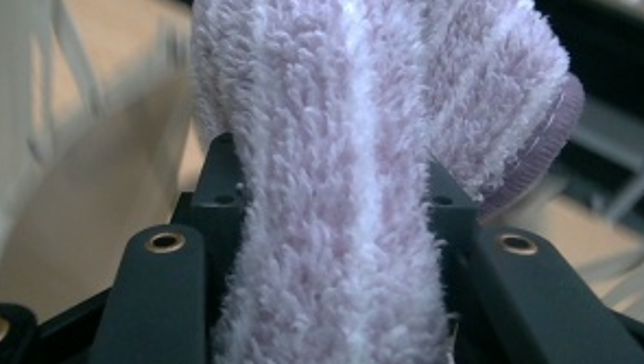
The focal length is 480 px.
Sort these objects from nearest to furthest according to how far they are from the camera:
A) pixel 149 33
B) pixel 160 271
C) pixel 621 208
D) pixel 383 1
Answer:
pixel 160 271, pixel 383 1, pixel 149 33, pixel 621 208

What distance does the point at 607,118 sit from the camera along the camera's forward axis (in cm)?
169.4

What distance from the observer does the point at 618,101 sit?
5.367 feet

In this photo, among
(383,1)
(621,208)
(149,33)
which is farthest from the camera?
(621,208)

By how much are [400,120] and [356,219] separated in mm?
20

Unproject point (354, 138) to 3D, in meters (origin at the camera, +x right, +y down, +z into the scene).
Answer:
(0.005, -0.007, 0.076)

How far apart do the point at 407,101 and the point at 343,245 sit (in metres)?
0.029

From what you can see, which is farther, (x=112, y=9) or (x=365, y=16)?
(x=112, y=9)

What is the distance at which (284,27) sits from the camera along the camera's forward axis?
0.082 metres

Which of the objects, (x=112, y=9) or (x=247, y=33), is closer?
(x=247, y=33)

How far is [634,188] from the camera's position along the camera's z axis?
5.583 ft

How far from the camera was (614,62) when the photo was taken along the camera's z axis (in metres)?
1.582

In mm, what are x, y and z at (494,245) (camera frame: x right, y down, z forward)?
(26, 9, 75)

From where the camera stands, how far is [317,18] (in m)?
0.081

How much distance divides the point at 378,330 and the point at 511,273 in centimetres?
2.0

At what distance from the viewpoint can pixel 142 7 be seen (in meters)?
0.519

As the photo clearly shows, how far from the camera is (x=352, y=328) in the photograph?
6.7 centimetres

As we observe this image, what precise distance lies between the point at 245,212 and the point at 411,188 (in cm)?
2.7

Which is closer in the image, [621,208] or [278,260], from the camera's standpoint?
[278,260]

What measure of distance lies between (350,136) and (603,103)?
1.858 meters

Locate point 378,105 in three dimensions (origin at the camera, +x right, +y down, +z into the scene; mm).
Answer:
(9, -13, 79)

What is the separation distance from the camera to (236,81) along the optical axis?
0.085 m

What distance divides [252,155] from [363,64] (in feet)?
0.080
